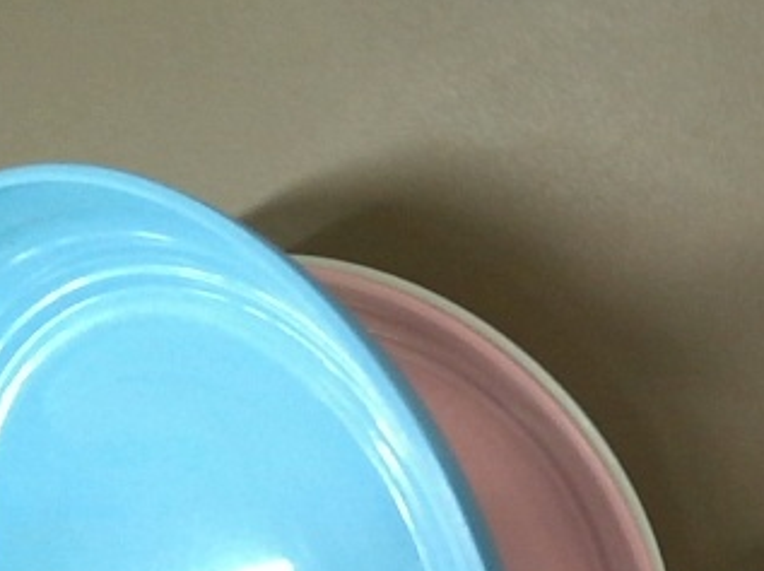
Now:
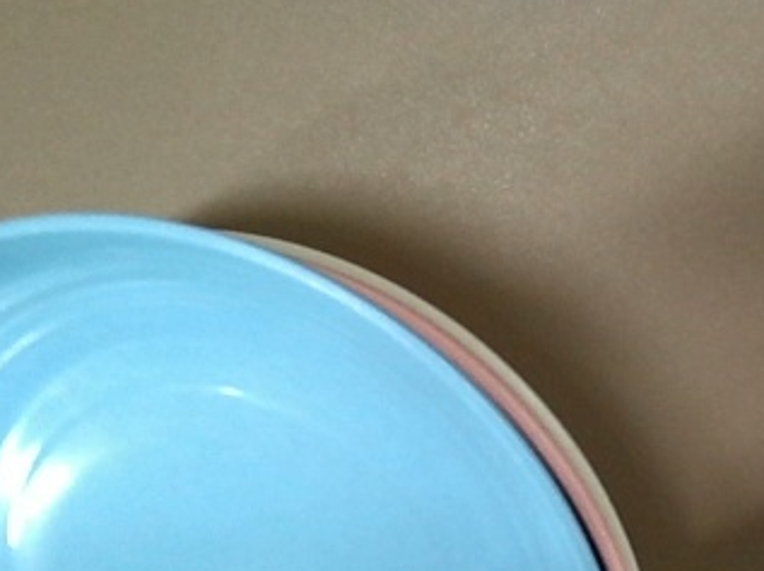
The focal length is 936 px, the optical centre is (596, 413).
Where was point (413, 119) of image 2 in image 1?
[518, 140]
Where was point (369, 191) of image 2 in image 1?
[470, 201]
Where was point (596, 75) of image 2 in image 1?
[692, 119]
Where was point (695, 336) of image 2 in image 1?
[755, 365]
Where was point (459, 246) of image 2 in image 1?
[546, 260]
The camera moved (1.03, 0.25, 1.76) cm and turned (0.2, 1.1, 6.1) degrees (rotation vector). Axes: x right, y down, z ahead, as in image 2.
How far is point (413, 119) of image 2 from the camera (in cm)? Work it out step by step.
In image 1: (518, 140)
Lens distortion: small
With the camera's turn undone = (518, 140) rotated by (-0.2, -1.1, -6.1) degrees = (472, 154)
Disparity in x = 472 − 413 = 59 px
Pixels from centre = 472 − 596 = -124 px
Depth = (focal length × move right − pixels from centre × move ahead) / disparity = (936 × 1.03 − (-124) × 1.76) / 59 = (964.08 − (-218.24)) / 59 = 1182.32 / 59 = 20.0 cm
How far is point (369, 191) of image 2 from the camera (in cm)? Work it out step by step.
In image 1: (470, 201)
Lens distortion: small
With the camera's turn undone = (470, 201) rotated by (-0.2, -1.1, -6.1) degrees = (430, 219)
Disparity in x = 430 − 369 = 61 px
Pixels from centre = 430 − 596 = -166 px
Depth = (focal length × move right − pixels from centre × move ahead) / disparity = (936 × 1.03 − (-166) × 1.76) / 61 = (964.08 − (-292.16)) / 61 = 1256.24 / 61 = 20.6 cm
